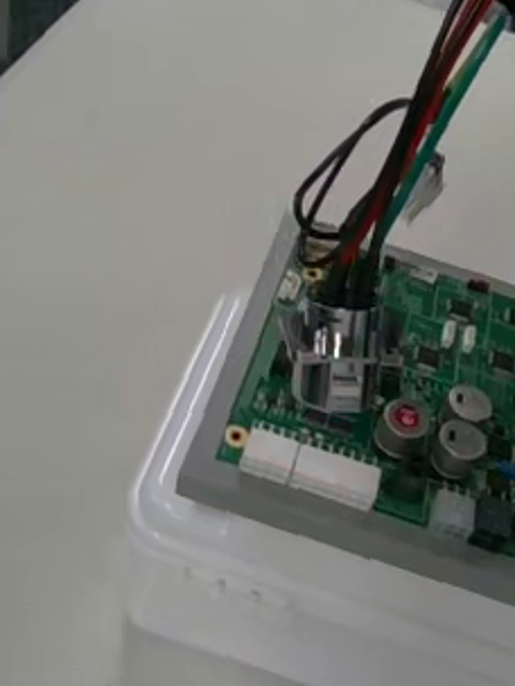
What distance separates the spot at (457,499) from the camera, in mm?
Its depth is about 333 mm.
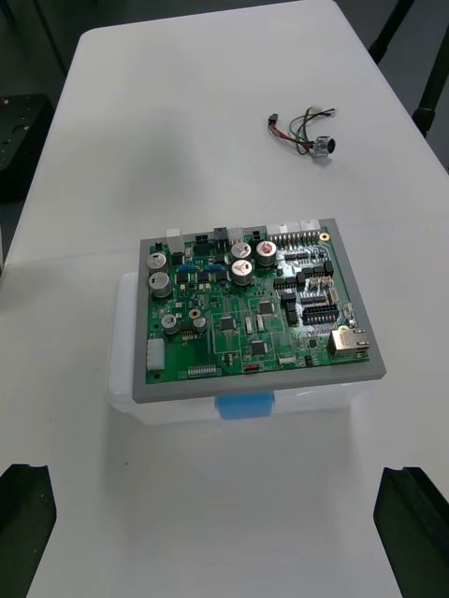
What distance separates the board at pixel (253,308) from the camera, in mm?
Its depth is about 309 mm.
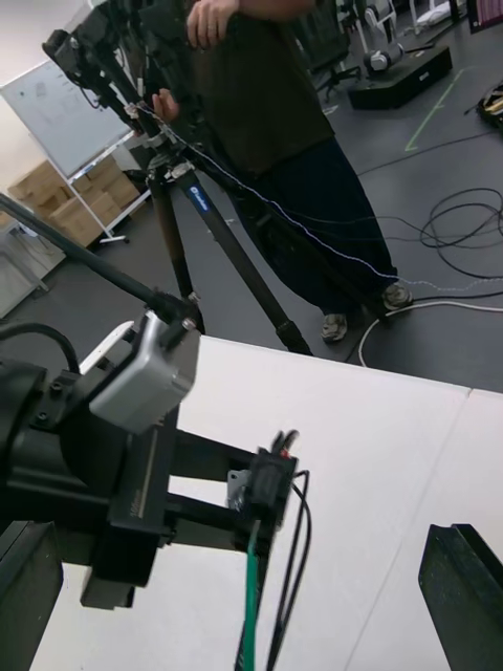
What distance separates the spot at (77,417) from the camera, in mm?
Its depth is about 193 mm.
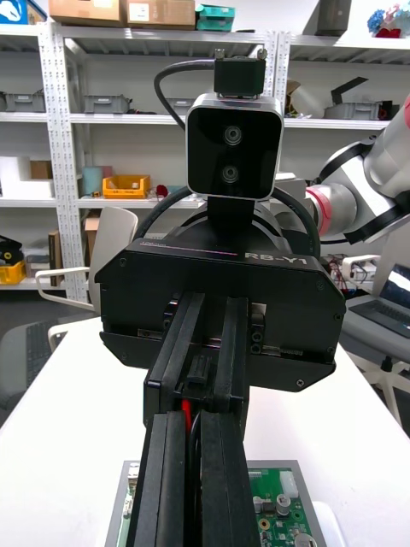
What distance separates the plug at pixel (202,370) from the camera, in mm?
Its depth is about 109 mm.
